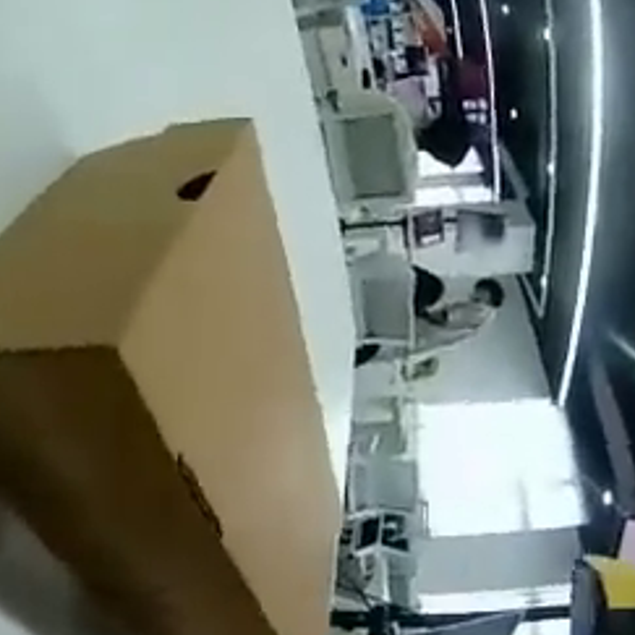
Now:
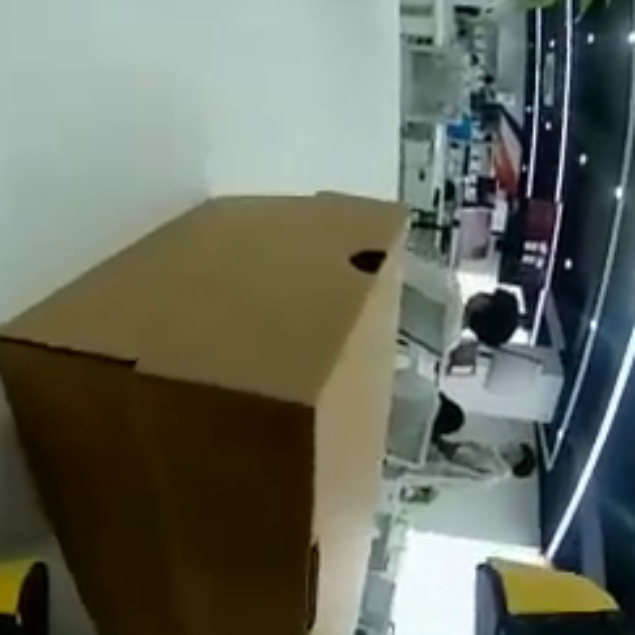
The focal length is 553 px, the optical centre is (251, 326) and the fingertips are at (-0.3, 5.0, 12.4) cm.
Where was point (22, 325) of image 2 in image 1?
out of view
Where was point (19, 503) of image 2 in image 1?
out of view
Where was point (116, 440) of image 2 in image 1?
[12, 418]
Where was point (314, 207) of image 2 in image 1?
[159, 145]
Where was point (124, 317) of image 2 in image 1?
out of view
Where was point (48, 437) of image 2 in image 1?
out of view
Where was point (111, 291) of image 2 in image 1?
out of view
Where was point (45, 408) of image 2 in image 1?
out of view
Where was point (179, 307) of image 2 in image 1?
[28, 271]
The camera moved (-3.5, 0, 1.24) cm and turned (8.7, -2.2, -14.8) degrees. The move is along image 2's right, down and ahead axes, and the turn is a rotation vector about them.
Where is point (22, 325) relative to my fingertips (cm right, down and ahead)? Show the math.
Match in image 1: out of view, so can't triangulate
Depth by eye: about 14.0 cm
Right of the camera: about -6.2 cm
Down from the camera: about 0.0 cm
Offset = (right, down, depth) - fingertips = (-6.2, 0.0, 14.0) - (-0.3, 5.0, 12.4) = (-5.9, -5.0, 1.6) cm
Between the fingers? no
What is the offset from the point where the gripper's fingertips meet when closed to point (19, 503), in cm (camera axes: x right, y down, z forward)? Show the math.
Match in image 1: out of view, so can't triangulate
Depth by eye: about 15.4 cm
Right of the camera: about -7.2 cm
Down from the camera: about 5.4 cm
Offset = (right, down, depth) - fingertips = (-7.2, 5.4, 15.4) - (-0.3, 5.0, 12.4) = (-6.9, 0.4, 3.0) cm
Between the fingers? no
